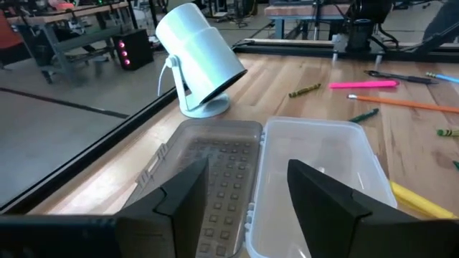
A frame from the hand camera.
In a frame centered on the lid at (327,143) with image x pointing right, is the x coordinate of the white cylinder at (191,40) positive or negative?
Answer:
negative
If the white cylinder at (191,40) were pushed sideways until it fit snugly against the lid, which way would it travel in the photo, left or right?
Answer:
right
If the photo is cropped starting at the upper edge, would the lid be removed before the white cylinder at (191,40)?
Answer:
no
